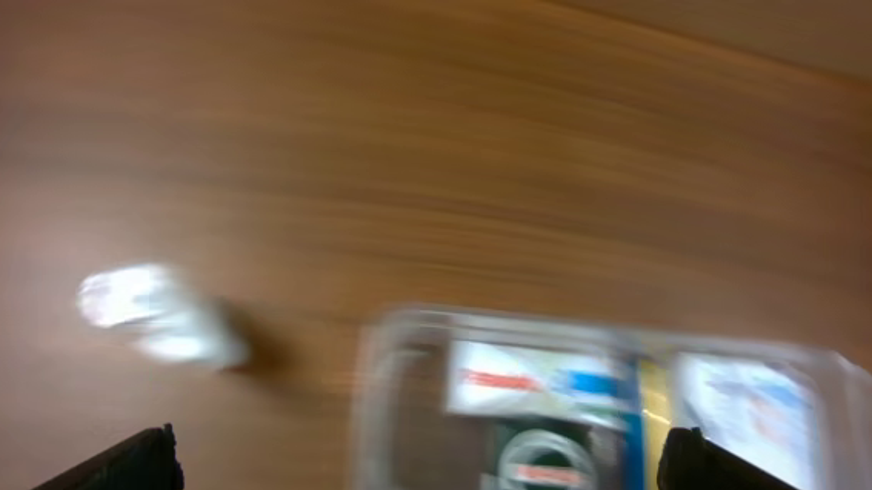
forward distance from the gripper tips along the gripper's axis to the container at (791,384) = 19.2 cm
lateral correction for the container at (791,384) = right
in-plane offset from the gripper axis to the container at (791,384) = right 24.4 cm and down 13.5 cm
